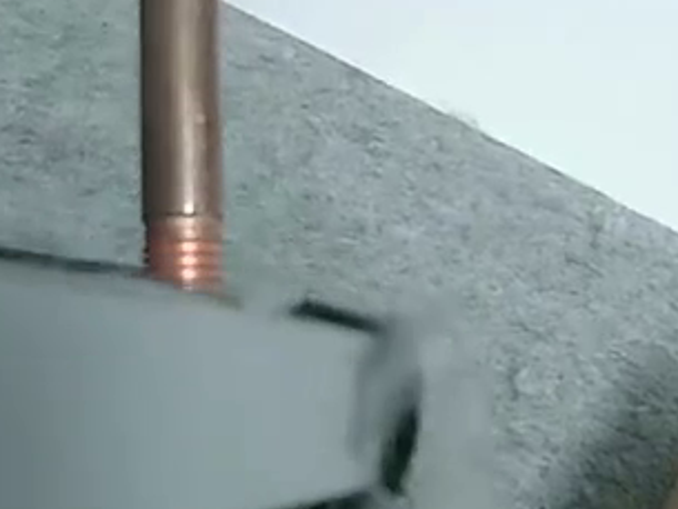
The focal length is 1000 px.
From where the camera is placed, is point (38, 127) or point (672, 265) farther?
point (672, 265)

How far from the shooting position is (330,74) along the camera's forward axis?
1.641 ft

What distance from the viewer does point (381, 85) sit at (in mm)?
507

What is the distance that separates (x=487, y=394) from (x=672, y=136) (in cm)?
18.2

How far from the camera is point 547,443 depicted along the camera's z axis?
0.32m

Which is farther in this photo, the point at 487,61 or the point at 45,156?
the point at 487,61

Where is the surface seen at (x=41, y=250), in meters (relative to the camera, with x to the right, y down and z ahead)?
(-0.099, -0.001, 0.325)

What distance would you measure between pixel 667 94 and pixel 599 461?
193 mm

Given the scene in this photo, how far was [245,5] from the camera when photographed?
0.53 m

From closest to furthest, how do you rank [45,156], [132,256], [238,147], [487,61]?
[132,256], [45,156], [238,147], [487,61]

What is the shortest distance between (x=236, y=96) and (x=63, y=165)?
111 millimetres

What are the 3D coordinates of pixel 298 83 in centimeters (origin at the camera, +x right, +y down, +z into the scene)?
(-1.9, -8.3, 48.4)

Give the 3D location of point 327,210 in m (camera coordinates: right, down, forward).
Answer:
(-0.004, -0.018, 0.398)

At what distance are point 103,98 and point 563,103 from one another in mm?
209

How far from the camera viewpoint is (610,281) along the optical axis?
41.5cm

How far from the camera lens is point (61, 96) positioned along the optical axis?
410 mm

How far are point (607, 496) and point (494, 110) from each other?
0.23m

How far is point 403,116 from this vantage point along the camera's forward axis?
19.09 inches

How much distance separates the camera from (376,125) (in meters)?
0.47

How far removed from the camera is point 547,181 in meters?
0.47

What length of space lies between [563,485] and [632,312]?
0.11 m

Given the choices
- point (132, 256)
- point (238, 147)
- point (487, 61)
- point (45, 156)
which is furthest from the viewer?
point (487, 61)
